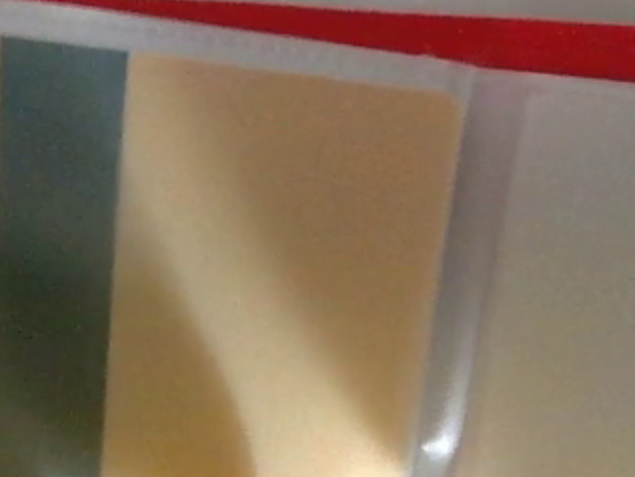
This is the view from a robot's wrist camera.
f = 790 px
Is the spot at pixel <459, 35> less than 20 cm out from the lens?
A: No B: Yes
B
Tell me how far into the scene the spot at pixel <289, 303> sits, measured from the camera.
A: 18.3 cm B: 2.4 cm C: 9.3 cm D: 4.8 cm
C
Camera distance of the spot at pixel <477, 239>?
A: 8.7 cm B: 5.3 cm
A
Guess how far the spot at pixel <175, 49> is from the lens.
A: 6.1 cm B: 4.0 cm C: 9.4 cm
C
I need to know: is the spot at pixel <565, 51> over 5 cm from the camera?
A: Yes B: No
A
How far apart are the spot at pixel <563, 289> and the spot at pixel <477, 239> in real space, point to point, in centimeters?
1.1 cm
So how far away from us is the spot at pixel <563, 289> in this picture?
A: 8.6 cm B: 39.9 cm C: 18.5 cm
A
